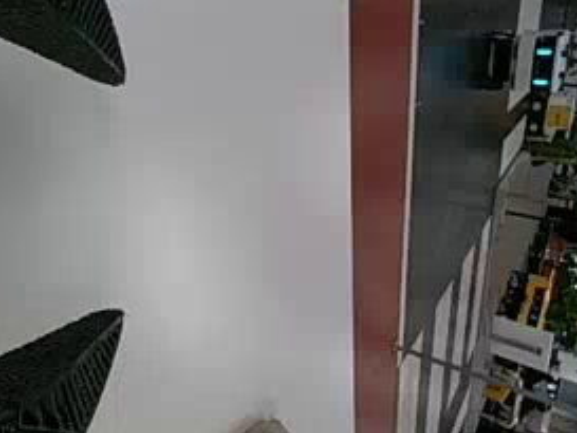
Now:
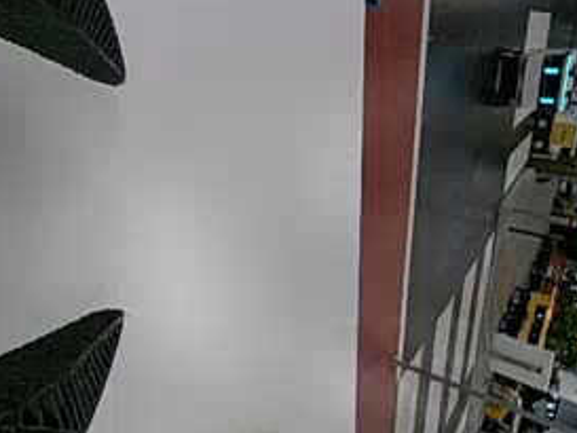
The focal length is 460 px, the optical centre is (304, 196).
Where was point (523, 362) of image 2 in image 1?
[522, 344]
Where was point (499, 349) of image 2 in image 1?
[499, 332]
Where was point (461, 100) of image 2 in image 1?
[455, 84]
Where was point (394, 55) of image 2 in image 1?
[385, 40]
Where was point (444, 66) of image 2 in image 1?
[437, 50]
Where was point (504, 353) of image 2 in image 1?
[504, 336]
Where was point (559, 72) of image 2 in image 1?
[551, 53]
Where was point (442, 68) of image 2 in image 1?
[435, 52]
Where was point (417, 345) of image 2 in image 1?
[417, 329]
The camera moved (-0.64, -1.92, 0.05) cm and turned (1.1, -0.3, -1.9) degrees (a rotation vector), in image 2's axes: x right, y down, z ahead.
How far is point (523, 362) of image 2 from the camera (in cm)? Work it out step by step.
Match in image 1: (522, 344)
Lens distortion: small
With the camera's turn undone = (522, 344) rotated by (-1.1, 0.3, 1.9) degrees = (521, 361)
Parallax in x = 521 - 523 = -2 px, too small to triangulate
Depth by eye: about 662.4 cm
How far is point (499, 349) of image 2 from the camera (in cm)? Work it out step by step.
Match in image 1: (499, 332)
Lens distortion: small
With the camera's turn undone = (499, 332) rotated by (-1.1, 0.3, 1.9) degrees = (498, 348)
Parallax in x = 498 - 499 = -1 px, too small to triangulate
Depth by eye: about 677.7 cm
